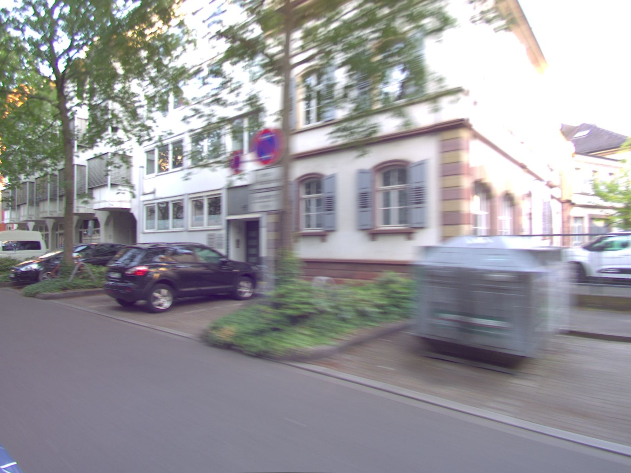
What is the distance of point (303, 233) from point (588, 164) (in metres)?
28.9

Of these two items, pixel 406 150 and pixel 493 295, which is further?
pixel 406 150

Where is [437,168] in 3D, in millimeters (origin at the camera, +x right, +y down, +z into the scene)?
(3261, -1784, 10794)

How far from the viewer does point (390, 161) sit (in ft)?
38.2

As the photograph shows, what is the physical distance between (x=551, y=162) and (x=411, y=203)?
45.8 feet

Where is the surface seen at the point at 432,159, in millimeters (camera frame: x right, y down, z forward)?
(3138, -2029, 10897)

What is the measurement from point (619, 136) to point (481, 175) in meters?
32.6

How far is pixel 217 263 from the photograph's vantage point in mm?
10265

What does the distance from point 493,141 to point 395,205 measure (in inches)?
144

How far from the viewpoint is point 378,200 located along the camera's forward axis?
472 inches

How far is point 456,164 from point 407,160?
4.56 ft

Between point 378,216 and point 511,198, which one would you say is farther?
point 511,198

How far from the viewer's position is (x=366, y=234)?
39.6 ft

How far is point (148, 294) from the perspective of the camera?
8586 millimetres

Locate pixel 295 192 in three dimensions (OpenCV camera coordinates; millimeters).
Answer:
(-715, -1496, 13792)

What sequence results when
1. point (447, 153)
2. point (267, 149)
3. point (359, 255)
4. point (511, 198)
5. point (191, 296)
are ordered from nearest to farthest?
1. point (267, 149)
2. point (191, 296)
3. point (447, 153)
4. point (359, 255)
5. point (511, 198)

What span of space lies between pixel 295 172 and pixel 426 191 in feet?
16.0

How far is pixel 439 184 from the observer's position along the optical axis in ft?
35.2

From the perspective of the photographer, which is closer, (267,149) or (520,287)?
(520,287)

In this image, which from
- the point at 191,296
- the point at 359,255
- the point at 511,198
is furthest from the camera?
the point at 511,198

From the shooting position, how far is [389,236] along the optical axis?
38.1 feet

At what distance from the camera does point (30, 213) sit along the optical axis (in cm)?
2933

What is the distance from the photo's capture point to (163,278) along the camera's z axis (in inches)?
355
